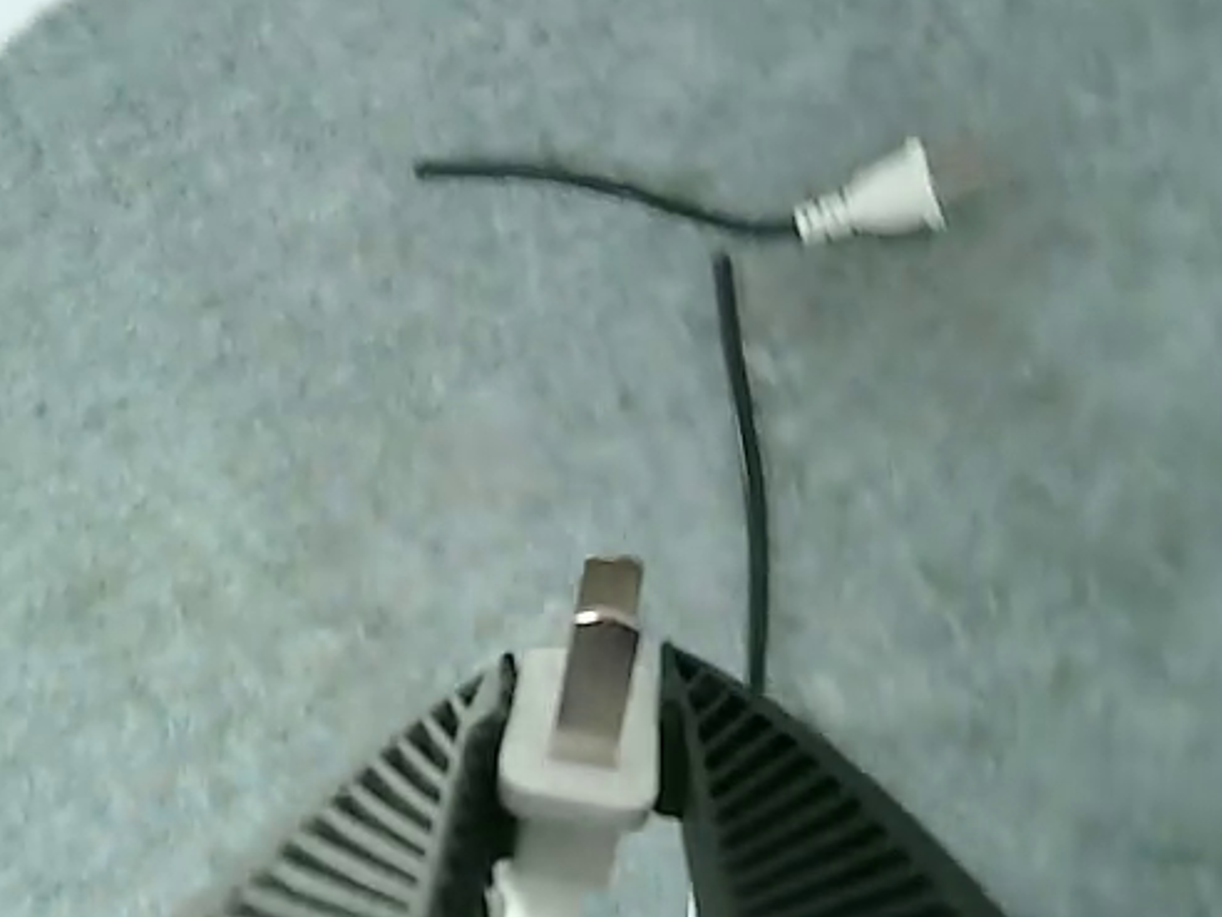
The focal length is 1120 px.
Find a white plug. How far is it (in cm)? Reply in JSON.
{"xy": [892, 197], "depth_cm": 31.1}
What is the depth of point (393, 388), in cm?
34.3
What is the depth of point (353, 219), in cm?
35.2
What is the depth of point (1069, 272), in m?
0.299
